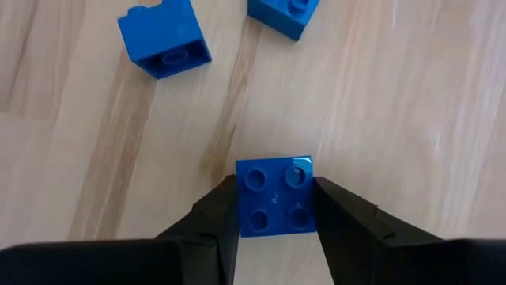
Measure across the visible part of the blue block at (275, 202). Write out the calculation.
True size ≈ 3.0 cm
Edge pixels: (273, 158), (278, 234)
Size in pixels = sqrt((278 - 273)^2 + (234 - 158)^2) = 76 px
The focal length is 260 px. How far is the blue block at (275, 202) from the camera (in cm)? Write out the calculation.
Distance = focal length * true size / size in pixels = 260 * 3.0 / 76 = 10.3 cm
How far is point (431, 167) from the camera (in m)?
0.14
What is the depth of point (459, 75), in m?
0.14
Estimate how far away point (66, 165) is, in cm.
13.7
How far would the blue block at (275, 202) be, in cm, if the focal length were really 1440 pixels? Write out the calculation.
Distance = focal length * true size / size in pixels = 1440 * 3.0 / 76 = 56.8 cm
